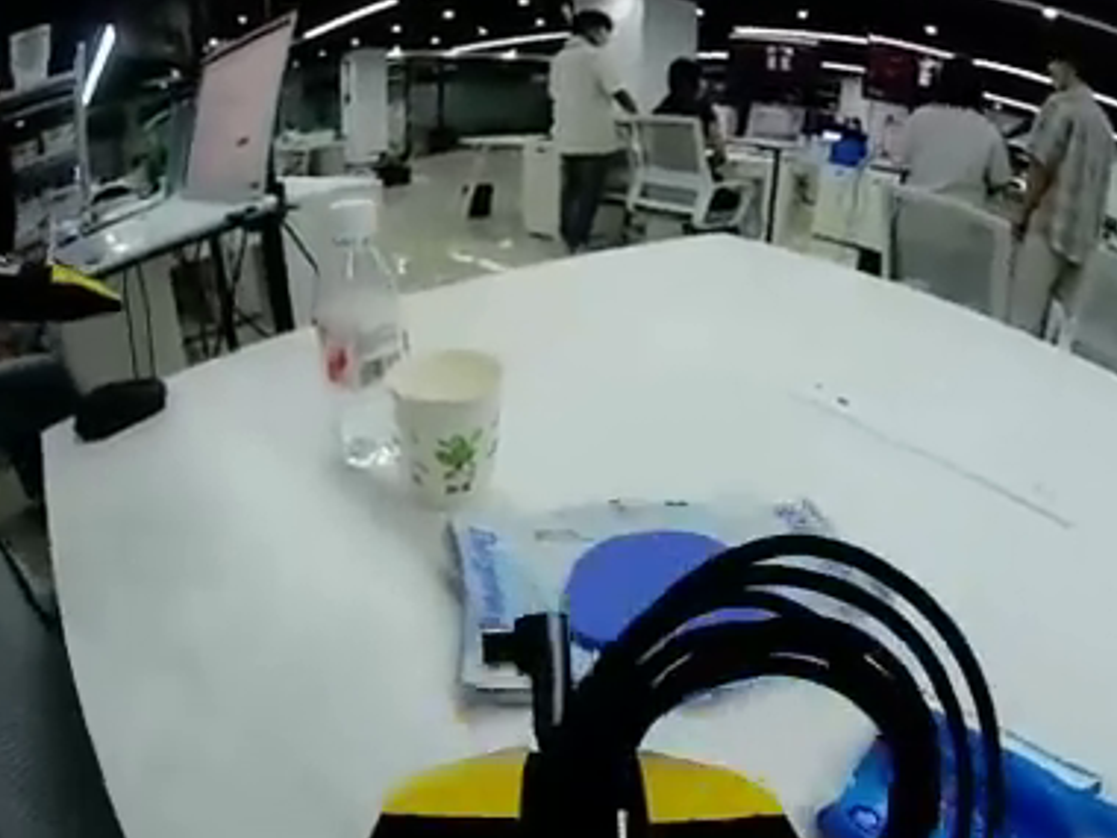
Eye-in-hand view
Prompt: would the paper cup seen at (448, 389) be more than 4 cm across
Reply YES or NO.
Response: YES.

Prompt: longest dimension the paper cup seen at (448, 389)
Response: 9.5 cm.

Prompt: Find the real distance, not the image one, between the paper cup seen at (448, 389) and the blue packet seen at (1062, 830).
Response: 37.9 cm.

